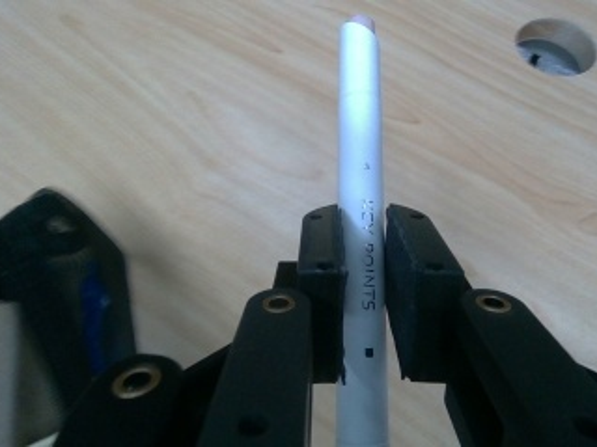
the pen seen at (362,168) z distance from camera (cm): 9.9
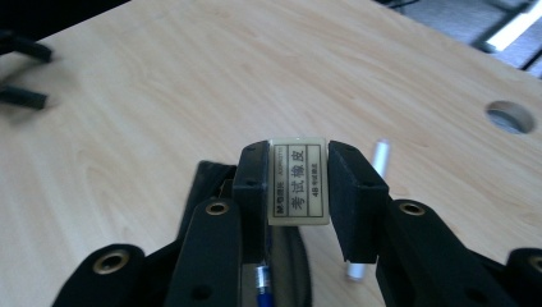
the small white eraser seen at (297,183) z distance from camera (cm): 9.8
